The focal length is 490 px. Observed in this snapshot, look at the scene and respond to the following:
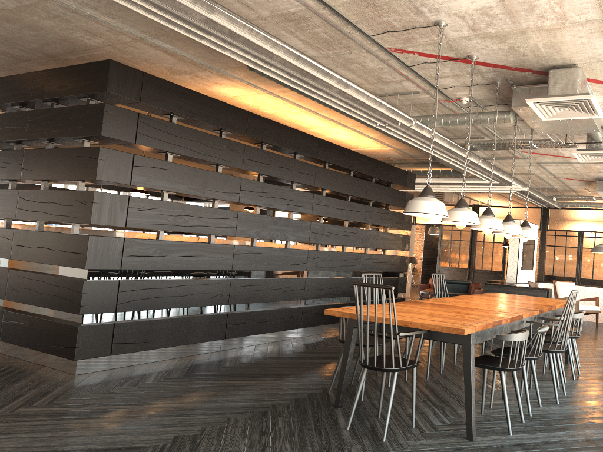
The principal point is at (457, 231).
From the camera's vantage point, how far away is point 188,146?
4.98 meters

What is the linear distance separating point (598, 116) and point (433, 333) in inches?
106

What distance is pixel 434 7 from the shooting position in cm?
367

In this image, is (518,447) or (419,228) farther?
(419,228)

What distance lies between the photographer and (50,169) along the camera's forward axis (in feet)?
14.8

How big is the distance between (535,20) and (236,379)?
399cm

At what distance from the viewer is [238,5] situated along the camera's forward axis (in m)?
3.86

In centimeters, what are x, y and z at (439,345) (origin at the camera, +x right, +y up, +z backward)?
(-24, -161, -685)

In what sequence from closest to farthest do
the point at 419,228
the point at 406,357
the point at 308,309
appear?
the point at 406,357 → the point at 308,309 → the point at 419,228

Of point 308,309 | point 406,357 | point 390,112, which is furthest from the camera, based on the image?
point 308,309

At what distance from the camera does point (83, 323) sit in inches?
166

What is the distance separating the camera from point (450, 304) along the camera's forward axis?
4743 millimetres

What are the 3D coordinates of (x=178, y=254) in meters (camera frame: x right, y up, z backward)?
(-2.80, -0.24, -4.94)

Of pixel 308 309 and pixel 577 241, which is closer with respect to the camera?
pixel 308 309

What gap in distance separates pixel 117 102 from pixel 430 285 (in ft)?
30.7

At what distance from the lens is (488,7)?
3.60 metres

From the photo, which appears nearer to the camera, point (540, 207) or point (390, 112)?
point (390, 112)

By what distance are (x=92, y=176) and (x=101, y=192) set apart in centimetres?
15

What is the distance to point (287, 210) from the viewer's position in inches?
249

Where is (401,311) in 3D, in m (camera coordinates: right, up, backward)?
(-0.43, -0.64, -3.89)

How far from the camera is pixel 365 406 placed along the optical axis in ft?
12.9

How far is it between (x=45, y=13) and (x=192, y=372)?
135 inches

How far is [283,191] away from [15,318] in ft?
9.30
